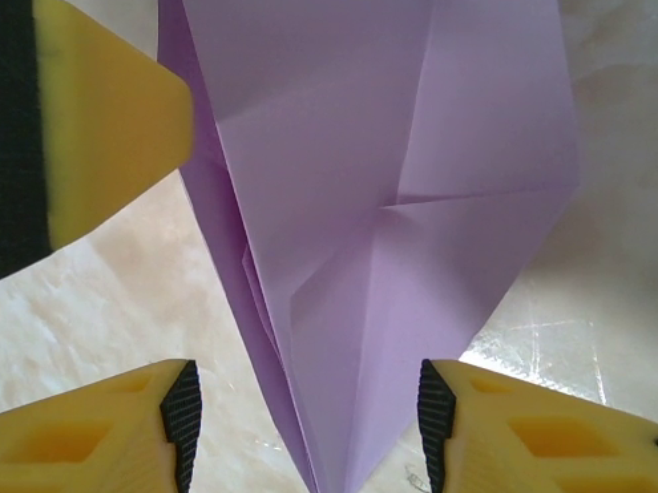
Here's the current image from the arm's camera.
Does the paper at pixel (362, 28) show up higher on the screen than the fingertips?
yes

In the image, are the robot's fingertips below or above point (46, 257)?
below

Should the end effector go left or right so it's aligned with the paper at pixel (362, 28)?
right

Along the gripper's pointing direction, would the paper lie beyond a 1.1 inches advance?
yes

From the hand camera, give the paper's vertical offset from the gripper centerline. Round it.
up 2 inches

